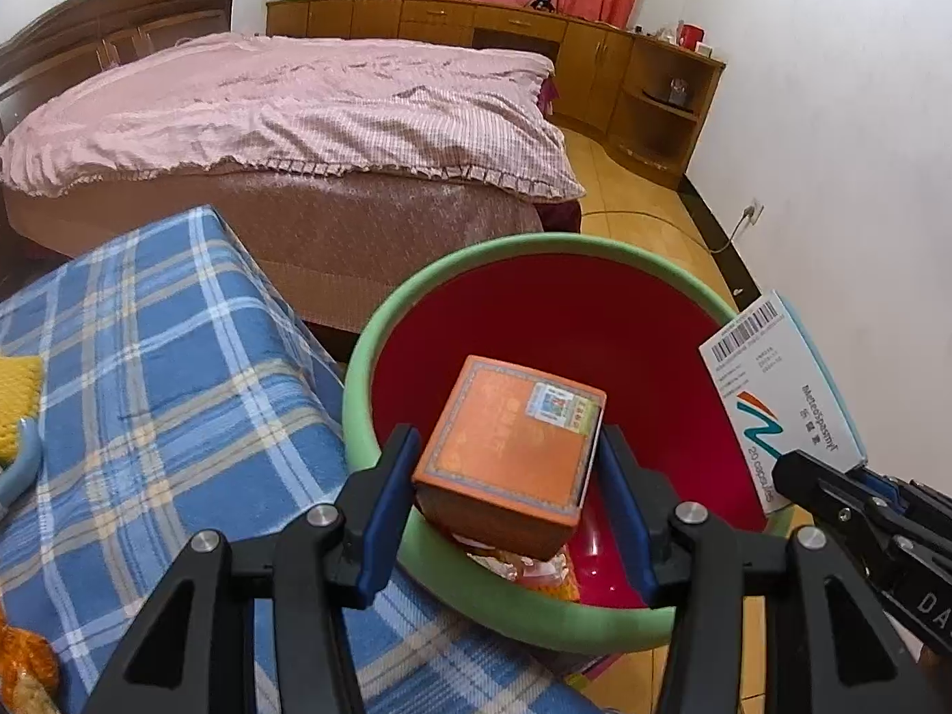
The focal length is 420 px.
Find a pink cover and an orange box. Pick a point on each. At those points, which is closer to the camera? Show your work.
Pink cover: at (284, 107), depth ~ 68.6 cm
Orange box: at (510, 448), depth ~ 10.4 cm
Depths: 10.4 < 68.6
Answer: orange box
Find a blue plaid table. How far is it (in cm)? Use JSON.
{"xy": [162, 395], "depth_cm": 16.4}
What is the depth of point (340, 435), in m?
0.18
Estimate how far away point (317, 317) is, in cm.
75.3
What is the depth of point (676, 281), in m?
0.27
